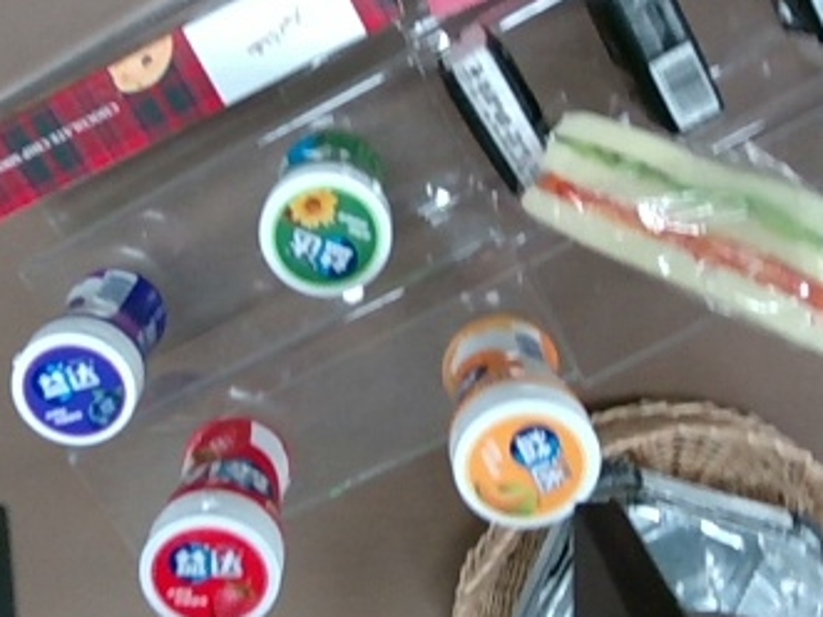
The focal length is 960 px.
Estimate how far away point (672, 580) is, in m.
0.551
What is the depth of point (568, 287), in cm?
58.1
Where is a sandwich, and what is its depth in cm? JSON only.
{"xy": [789, 262], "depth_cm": 33.2}
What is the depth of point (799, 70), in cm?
54.4
